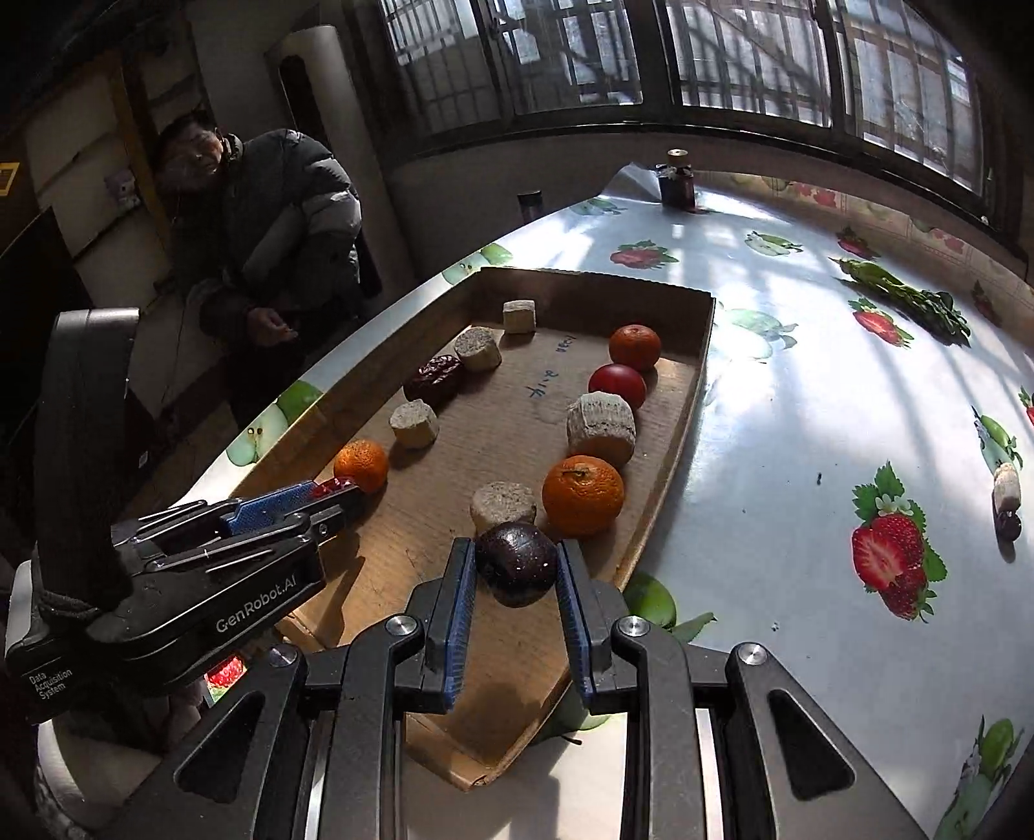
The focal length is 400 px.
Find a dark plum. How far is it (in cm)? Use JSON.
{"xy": [517, 564], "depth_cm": 11.2}
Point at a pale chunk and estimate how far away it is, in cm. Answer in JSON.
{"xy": [503, 504], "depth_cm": 16.9}
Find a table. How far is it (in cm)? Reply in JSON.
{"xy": [807, 387], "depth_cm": 20.9}
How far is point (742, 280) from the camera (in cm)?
31.4
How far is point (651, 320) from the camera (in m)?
0.271
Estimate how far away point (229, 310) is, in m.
0.734
